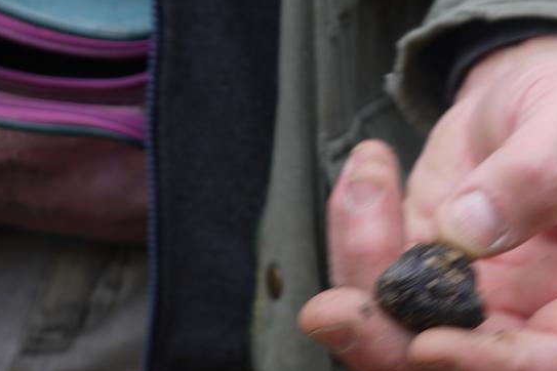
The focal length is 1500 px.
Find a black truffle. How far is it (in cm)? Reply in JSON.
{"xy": [431, 288], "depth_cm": 48.2}
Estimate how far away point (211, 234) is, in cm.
58.2
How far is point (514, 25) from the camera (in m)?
0.527
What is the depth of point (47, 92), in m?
0.588
